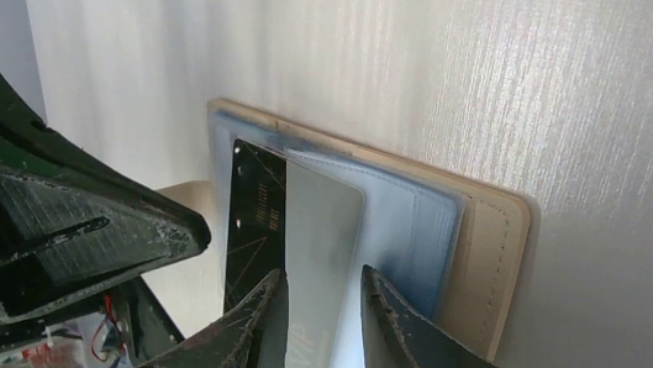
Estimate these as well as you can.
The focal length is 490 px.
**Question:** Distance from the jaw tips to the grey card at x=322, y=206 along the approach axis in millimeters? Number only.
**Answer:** 26

